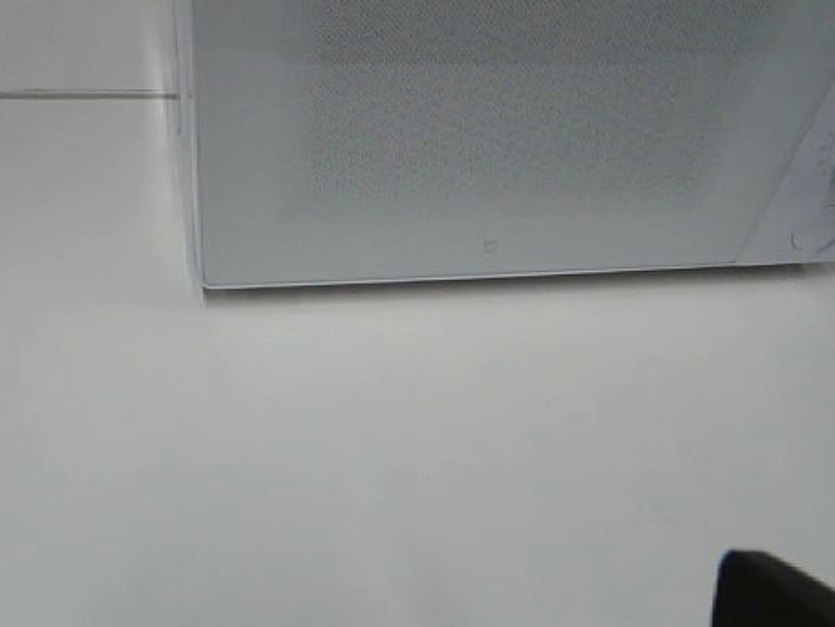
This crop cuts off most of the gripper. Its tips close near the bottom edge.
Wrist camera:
In the robot's wrist image, does the tool tip move up or down to aim at the microwave at 379,134?
Up
distance left right from fingers to the microwave at 379,134 in mm?
Right by 18 mm
How much more forward travel do the fingers need to be level with the microwave at 379,134 in mm?
360 mm
